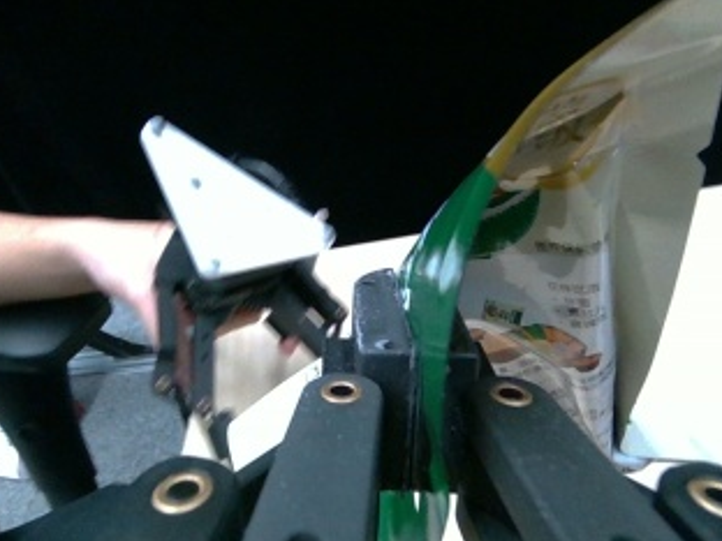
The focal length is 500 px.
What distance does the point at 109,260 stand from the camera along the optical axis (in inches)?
12.64

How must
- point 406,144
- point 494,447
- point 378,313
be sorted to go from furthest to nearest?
point 406,144 → point 378,313 → point 494,447

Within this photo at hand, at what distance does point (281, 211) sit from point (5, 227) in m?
0.253

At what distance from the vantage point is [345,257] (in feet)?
1.627

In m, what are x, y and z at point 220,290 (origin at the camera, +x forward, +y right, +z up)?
(0.248, -0.070, -0.010)

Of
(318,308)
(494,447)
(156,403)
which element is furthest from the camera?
(156,403)

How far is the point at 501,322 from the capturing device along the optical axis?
164 millimetres

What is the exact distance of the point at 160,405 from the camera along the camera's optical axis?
117.3 cm

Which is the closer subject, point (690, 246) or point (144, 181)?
point (690, 246)

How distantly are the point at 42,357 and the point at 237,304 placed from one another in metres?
0.195

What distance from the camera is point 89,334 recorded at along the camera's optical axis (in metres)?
0.386

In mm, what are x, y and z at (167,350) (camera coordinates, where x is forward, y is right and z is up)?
(244, -95, -39)

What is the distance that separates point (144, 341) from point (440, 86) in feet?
3.263

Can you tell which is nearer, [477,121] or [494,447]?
[494,447]

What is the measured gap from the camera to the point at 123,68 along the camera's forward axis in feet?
2.993

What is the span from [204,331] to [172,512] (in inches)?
8.25

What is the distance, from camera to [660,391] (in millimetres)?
331

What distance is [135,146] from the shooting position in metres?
1.005

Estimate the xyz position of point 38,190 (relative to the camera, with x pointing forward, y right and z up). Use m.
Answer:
(1.091, -0.717, 0.177)

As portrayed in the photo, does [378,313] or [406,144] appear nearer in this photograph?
[378,313]

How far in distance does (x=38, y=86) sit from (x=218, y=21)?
0.404 meters

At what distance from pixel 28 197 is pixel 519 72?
41.46 inches

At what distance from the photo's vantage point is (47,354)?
14.10 inches
